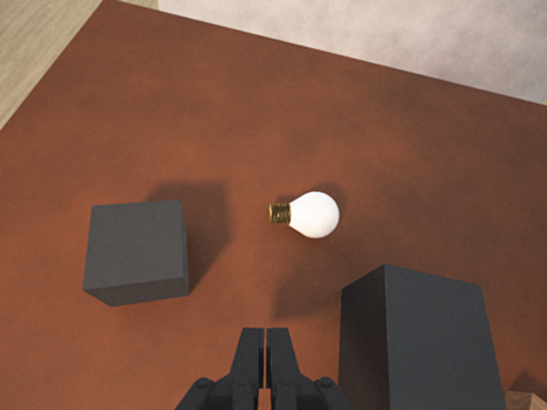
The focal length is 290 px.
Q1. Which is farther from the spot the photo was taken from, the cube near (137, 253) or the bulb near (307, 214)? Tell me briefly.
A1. The bulb, I'd say.

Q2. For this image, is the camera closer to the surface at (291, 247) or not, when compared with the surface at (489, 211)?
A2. yes

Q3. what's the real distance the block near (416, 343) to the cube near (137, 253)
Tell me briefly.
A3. Estimated: 15.7 cm.

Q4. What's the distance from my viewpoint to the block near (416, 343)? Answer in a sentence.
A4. It's roughly 14.9 cm from the lens.

